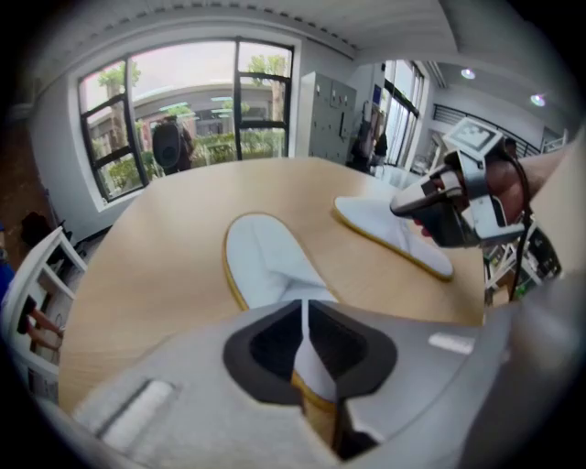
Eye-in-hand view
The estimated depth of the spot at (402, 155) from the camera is 431.6 cm.
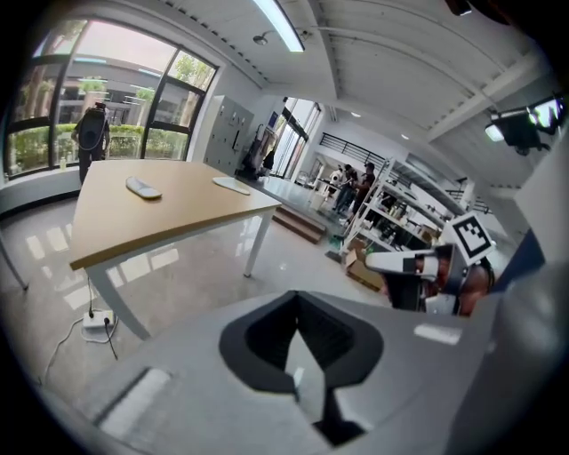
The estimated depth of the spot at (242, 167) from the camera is 332.7 cm.
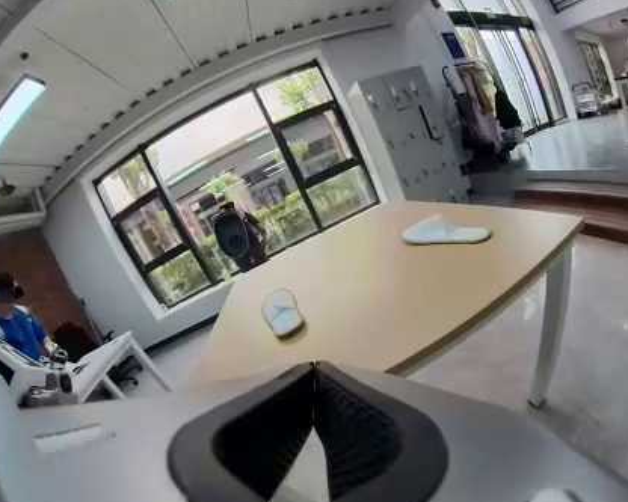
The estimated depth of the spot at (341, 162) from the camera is 283.7 cm.
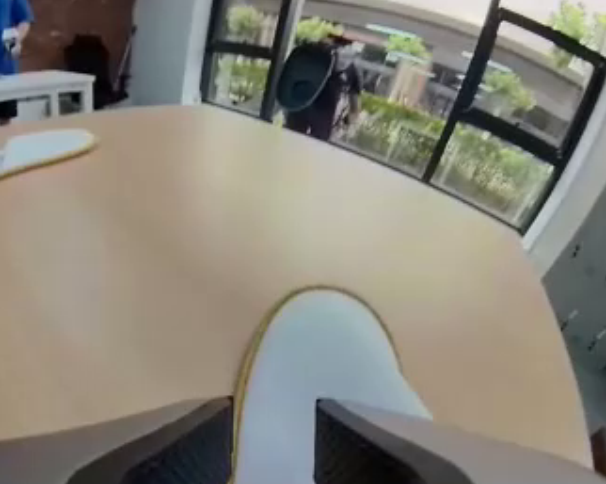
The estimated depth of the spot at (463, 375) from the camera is 19.1 cm.
